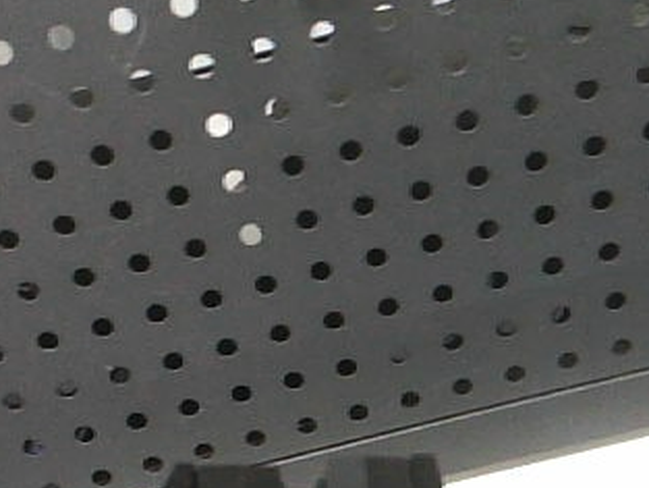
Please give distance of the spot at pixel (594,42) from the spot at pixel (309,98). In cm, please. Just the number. 7
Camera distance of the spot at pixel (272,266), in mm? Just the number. 282
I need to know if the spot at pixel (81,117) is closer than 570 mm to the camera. yes
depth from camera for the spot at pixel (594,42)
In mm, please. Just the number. 269
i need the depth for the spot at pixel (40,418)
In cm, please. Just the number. 29
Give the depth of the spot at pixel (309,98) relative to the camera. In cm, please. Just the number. 27
